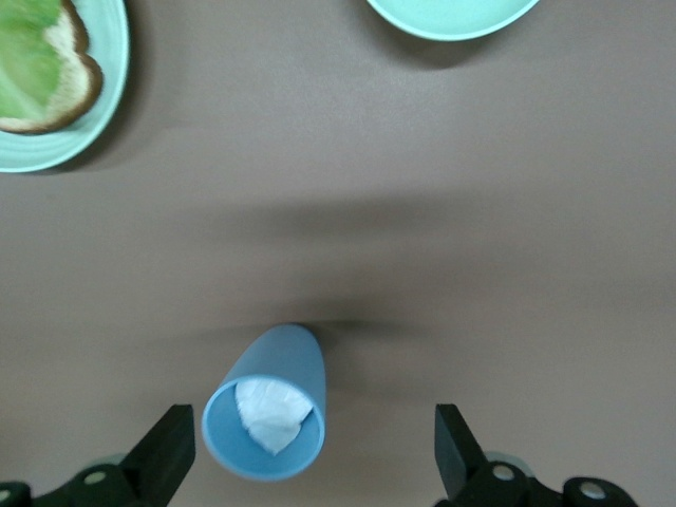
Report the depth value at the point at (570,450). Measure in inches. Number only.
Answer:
14.9
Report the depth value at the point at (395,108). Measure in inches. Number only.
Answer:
11.9
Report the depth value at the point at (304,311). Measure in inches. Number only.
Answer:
13.8
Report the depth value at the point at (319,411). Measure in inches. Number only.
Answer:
10.2
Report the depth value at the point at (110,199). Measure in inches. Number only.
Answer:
12.9
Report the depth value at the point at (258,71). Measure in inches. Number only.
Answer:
11.7
